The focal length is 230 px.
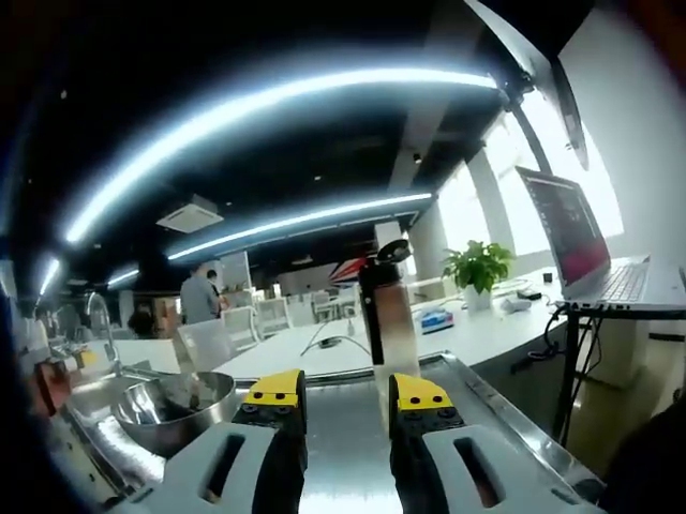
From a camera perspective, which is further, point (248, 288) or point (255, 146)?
point (248, 288)

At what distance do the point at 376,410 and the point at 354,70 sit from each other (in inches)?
93.87

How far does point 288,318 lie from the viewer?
3.07m

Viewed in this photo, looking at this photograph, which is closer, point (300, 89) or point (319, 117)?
point (300, 89)

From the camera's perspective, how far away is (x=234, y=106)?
1.62 meters

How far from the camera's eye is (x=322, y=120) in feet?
7.44

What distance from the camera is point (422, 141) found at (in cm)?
300.5

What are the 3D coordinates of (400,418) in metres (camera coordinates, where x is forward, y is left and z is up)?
(0.066, -0.016, -0.054)

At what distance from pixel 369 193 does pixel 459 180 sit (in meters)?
1.80

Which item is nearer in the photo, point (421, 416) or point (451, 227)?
point (421, 416)

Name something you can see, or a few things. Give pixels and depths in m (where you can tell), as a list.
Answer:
- metal drainboard (343,439): 0.218 m
- stand (626,313)
- dark flip lid (386,259)

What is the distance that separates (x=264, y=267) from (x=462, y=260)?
4619 millimetres

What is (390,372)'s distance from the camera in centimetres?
30.2

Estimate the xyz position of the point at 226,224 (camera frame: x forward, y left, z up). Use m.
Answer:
(3.850, 2.446, 0.788)

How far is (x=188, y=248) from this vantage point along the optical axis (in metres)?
4.01

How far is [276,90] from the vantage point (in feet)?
5.28

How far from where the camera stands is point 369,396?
330 mm

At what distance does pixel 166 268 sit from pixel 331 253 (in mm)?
4038
